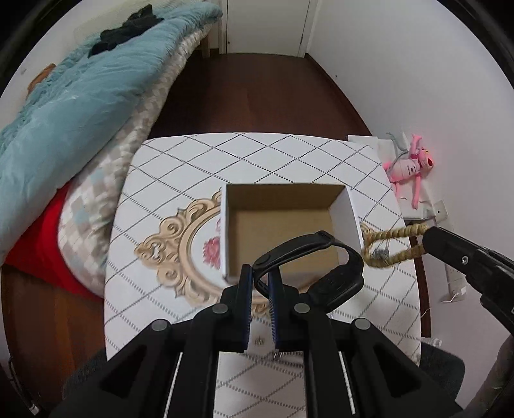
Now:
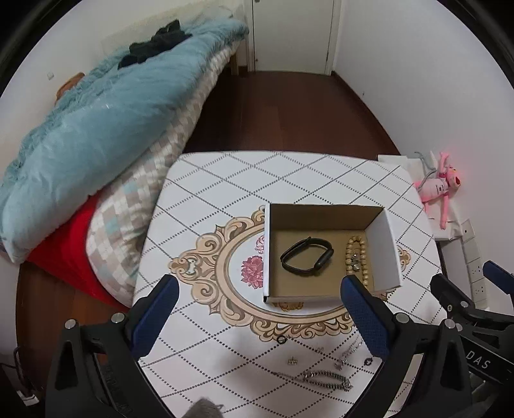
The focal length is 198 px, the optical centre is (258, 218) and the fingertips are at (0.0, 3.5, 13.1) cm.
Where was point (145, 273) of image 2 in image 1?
[114, 261]
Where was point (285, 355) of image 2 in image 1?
[252, 335]
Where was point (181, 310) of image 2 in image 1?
[149, 296]
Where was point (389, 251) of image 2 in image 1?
[352, 229]
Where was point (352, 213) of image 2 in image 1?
[313, 191]
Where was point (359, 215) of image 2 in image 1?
[321, 194]
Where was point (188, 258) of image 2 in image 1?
[152, 242]
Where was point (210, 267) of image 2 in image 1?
[174, 250]
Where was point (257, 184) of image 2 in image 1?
[218, 166]
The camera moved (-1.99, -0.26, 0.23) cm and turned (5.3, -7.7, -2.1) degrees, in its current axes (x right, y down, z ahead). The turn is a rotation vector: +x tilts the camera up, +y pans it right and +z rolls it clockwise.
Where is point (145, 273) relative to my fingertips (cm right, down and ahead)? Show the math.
In image 1: (114, 261)
Lens distortion: too large to triangulate
Depth ≈ 26.8 cm
Right of the camera ≈ -17.9 cm
Down from the camera ≈ 8.7 cm
From the fingertips = (right, down, depth) − fingertips = (-17.9, 8.7, 26.8) − (0.0, 3.5, 13.1) = (-17.9, 5.2, 13.7) cm
Between the fingers? no
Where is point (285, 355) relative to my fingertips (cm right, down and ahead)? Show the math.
In image 1: (252, 335)
Lens distortion: too large to triangulate
Depth ≈ 21.3 cm
Right of the camera ≈ 3.6 cm
Down from the camera ≈ 18.1 cm
From the fingertips = (right, down, depth) − fingertips = (3.6, 18.1, 21.3) − (0.0, 3.5, 13.1) = (3.6, 14.6, 8.2) cm
Between the fingers? no
